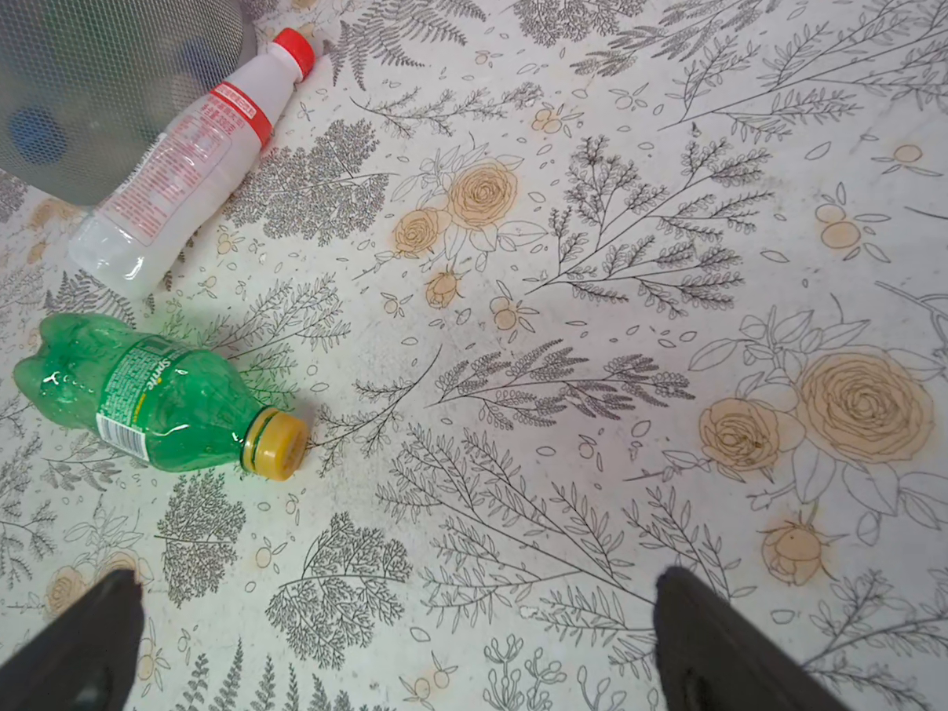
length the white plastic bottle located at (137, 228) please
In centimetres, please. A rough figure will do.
around 21cm
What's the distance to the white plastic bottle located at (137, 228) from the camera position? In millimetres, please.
319mm from the camera.
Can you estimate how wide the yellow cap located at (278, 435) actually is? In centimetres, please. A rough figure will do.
About 3cm, judging by the image.
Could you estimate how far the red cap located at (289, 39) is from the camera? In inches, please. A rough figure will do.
Approximately 15in.
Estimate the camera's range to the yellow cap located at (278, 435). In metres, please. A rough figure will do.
Approximately 0.25m.
